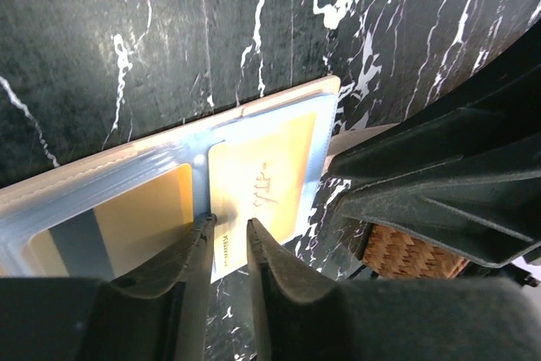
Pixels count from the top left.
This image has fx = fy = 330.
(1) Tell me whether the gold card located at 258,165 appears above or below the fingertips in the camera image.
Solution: above
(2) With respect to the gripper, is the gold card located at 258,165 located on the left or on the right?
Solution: right
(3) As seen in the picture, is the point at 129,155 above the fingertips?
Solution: yes
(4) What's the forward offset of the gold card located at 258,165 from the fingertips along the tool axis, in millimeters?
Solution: 18
